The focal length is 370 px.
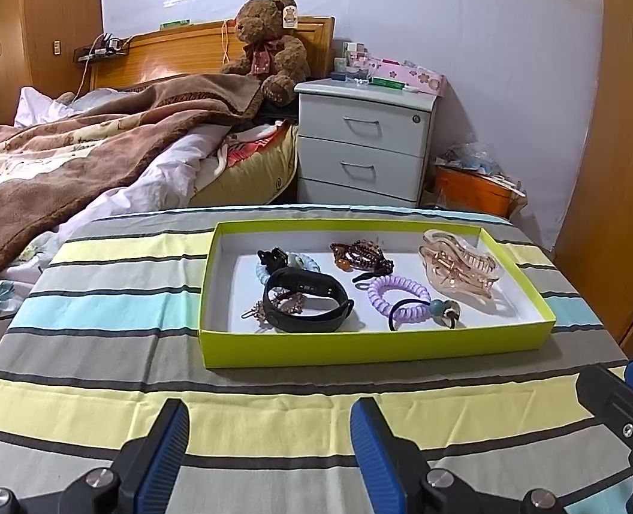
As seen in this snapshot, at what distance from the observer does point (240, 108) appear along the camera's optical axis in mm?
1073

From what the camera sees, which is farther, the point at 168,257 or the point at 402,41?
the point at 402,41

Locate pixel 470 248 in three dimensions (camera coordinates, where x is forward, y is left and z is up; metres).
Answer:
(0.323, -0.143, 0.012)

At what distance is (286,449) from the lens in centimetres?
18.3

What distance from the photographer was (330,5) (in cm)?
126.3

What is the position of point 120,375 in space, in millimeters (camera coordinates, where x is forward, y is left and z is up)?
(211, 130, -77)

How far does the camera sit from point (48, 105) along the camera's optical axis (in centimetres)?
137.5

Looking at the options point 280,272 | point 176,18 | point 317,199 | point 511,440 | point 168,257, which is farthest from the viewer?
point 176,18

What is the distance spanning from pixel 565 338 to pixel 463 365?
0.422 feet

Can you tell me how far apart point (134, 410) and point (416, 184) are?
989 mm

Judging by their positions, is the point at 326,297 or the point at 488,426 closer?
the point at 488,426

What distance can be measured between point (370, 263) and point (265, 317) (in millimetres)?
121

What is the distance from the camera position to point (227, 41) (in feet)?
4.62

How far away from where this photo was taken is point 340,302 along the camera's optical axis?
27.5 cm

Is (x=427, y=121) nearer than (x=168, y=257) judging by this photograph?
No

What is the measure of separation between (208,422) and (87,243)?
0.28m

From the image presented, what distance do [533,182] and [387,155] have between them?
71.4cm

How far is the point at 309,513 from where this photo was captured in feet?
0.50

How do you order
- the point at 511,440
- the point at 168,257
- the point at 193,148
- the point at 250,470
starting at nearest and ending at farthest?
the point at 250,470 → the point at 511,440 → the point at 168,257 → the point at 193,148

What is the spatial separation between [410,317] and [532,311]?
11.8 centimetres

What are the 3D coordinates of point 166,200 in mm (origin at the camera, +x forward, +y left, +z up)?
(643, 274, 111)

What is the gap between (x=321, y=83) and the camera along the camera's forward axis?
1.06m

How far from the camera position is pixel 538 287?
0.34 m
